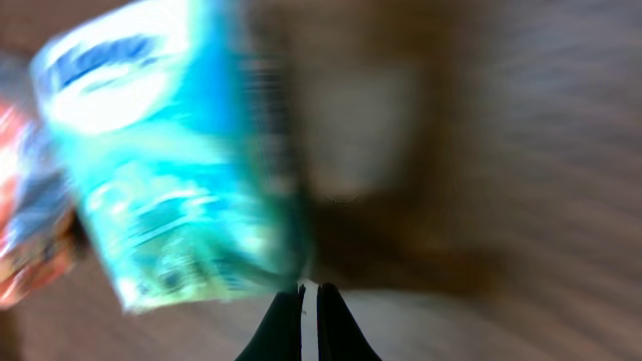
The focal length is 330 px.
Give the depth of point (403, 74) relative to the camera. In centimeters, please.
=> About 8 cm
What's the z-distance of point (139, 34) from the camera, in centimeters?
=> About 7 cm
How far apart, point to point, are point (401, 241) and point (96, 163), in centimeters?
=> About 8 cm
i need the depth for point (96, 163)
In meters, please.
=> About 0.08 m
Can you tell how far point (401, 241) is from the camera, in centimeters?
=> About 9 cm
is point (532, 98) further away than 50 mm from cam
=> Yep
